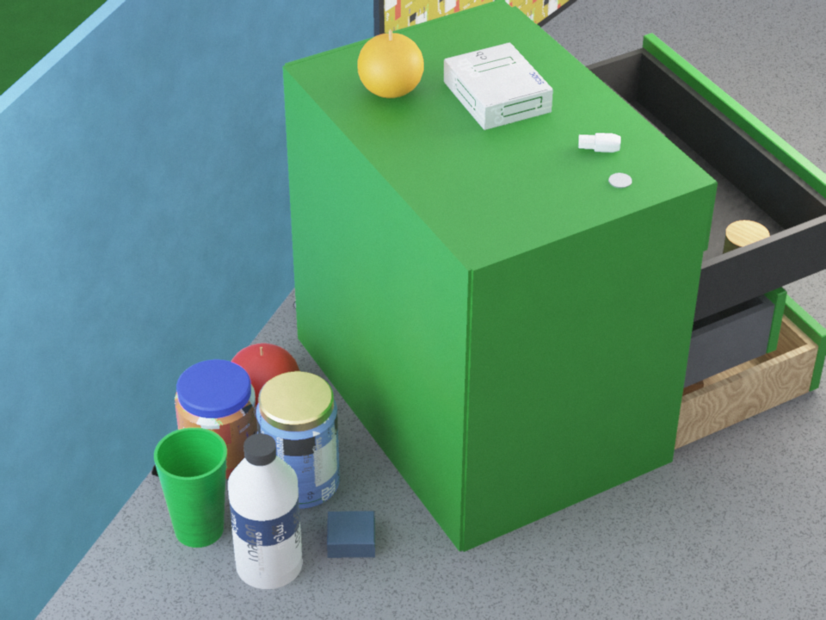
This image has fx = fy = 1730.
The camera is separated from the plug @ (x=601, y=142) by 5.3 ft.
Seen from the camera, the surface at (x=308, y=344) lies further off than the bottle @ (x=265, y=516) by about 1.0 ft.
The camera depth at the cup @ (x=194, y=494) is 5.4 ft.
From where the picture was taken, the surface at (x=341, y=309) is about 5.9 ft away.
The z-distance from the camera to the jar @ (x=303, y=431) is 5.5 ft.
The distance from the camera to the surface at (x=430, y=497) is 5.7 ft.
